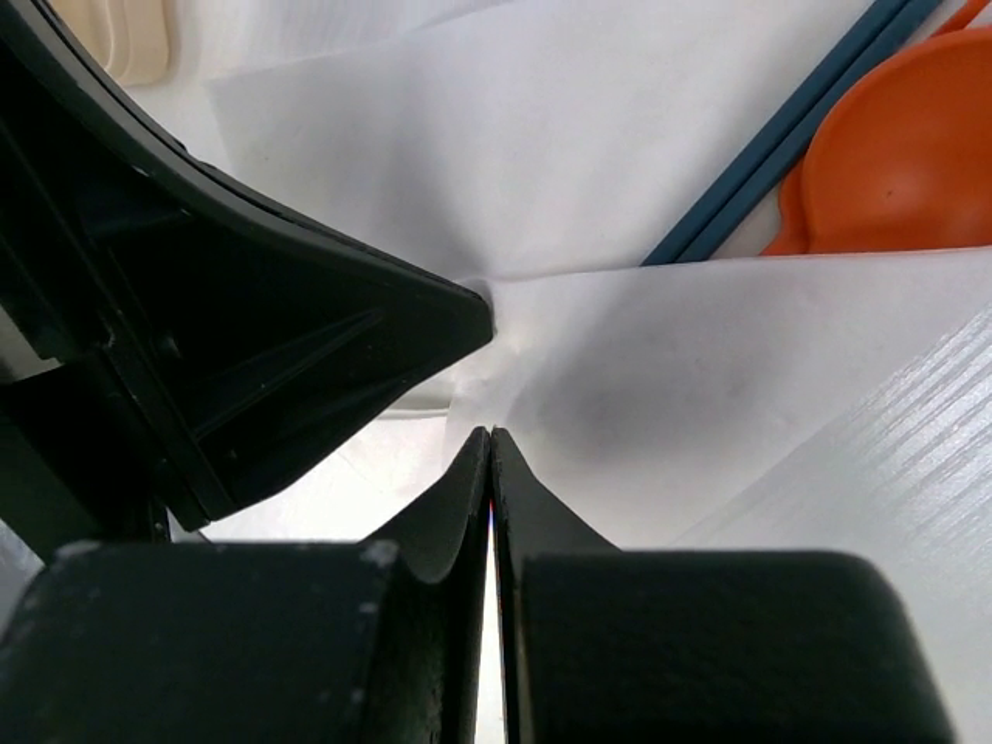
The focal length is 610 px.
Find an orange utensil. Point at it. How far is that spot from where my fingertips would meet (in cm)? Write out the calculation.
Where the fingertips would meet: pixel (486, 444), depth ~ 14.9 cm
Orange utensil: pixel (893, 140), depth ~ 10.9 cm
Ahead = object depth - fingertip depth = 10.9 - 14.9 = -4.0 cm
Right of the fingertips ~ 7.5 cm
Down from the fingertips ~ -6.0 cm
Distance = sqrt(ahead**2 + right**2 + down**2) = sqrt((-4.0)**2 + 7.5**2 + (-6.0)**2) = 10.4 cm
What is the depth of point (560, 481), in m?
0.167
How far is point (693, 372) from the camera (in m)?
0.143
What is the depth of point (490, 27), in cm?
14.8
